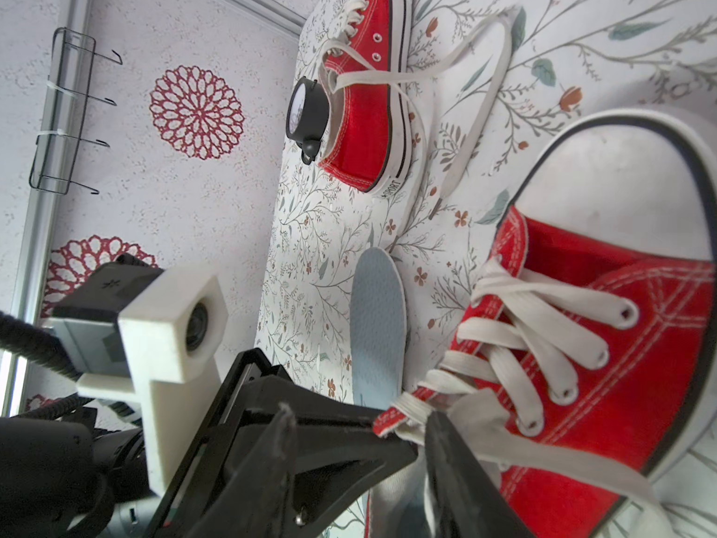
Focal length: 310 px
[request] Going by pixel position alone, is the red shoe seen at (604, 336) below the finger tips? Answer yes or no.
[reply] No.
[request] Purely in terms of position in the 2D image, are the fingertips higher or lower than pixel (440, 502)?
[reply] Higher.
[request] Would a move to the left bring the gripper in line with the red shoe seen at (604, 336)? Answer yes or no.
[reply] No.
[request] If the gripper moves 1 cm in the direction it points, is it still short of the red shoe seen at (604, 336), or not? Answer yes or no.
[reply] Yes.
